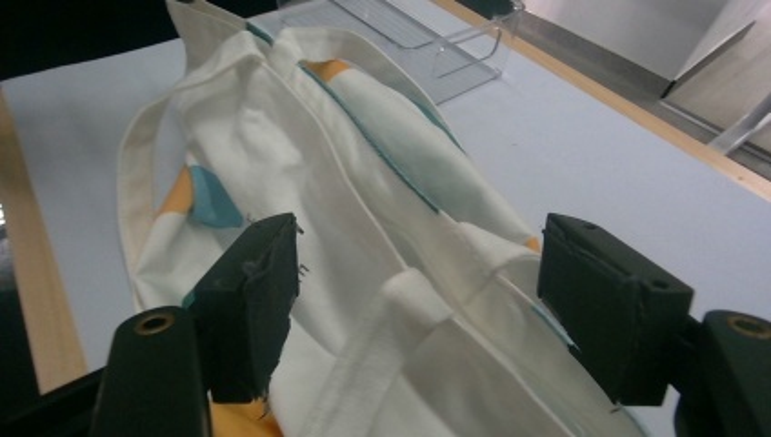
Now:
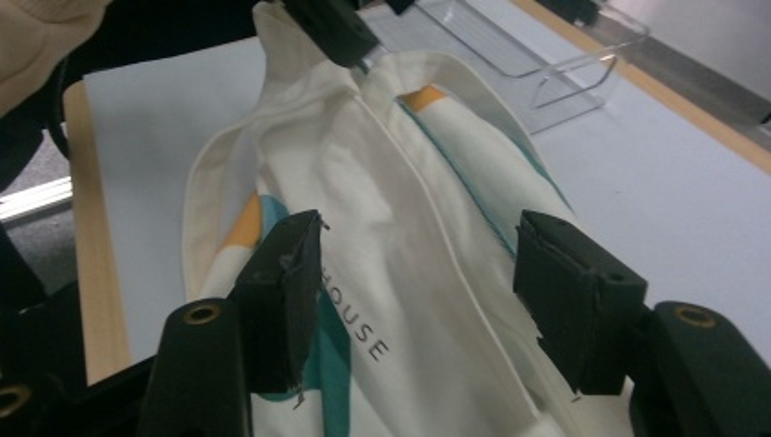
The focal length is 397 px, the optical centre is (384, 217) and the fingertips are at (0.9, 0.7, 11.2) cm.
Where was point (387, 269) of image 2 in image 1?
[302, 204]
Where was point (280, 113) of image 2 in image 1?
[199, 84]
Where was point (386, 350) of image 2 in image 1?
[307, 272]
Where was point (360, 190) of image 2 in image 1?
[274, 142]
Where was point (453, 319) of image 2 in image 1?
[356, 231]
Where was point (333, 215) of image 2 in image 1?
[253, 167]
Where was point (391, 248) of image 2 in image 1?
[303, 185]
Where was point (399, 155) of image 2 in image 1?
[302, 107]
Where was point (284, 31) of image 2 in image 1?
[197, 17]
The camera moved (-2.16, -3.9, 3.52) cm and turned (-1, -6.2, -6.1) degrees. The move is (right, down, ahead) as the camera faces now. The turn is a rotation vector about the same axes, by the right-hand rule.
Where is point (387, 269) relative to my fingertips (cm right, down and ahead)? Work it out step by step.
In image 1: (302, 204)
Lens distortion: small
Without the rotation = (302, 204) rotated by (1, 6.2, 6.1) degrees = (348, 191)
Shift in y = 191 - 269 = -78 px
Pixels from centre = 191 - 217 = -26 px
Depth = (focal length * move down - pixels from centre * move ahead) / shift = (397 * (-3.9) - (-26) * 3.52) / (-78) = (-1548.3 - (-91.52)) / (-78) = -1456.78 / (-78) = 18.7 cm
Right of the camera = (x - centre x) * depth / focal length = (387 - 384) * 18.7 / 397 = 0.1 cm
Down from the camera = (y - centre y) * depth / focal length = (269 - 217) * 18.7 / 397 = 2.4 cm
From the fingertips = (right, down, depth) - fingertips = (0.1, 2.4, 18.7) - (0.9, 0.7, 11.2) = (-0.8, 1.7, 7.5) cm
Would the fingertips close on that exact spot? no
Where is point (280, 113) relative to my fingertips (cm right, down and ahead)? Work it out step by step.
In image 1: (199, 84)
Lens distortion: small
Without the rotation = (199, 84) rotated by (1, 6.2, 6.1) degrees = (263, 66)
Shift in y = 66 - 113 = -47 px
Pixels from centre = 66 - 217 = -151 px
Depth = (focal length * move down - pixels from centre * move ahead) / shift = (397 * (-3.9) - (-151) * 3.52) / (-47) = (-1548.3 - (-531.52)) / (-47) = -1016.78 / (-47) = 21.6 cm
Right of the camera = (x - centre x) * depth / focal length = (280 - 384) * 21.6 / 397 = -5.7 cm
Down from the camera = (y - centre y) * depth / focal length = (113 - 217) * 21.6 / 397 = -5.7 cm
From the fingertips = (right, down, depth) - fingertips = (-5.7, -5.7, 21.6) - (0.9, 0.7, 11.2) = (-6.6, -6.4, 10.4) cm
Would the fingertips close on that exact spot? no
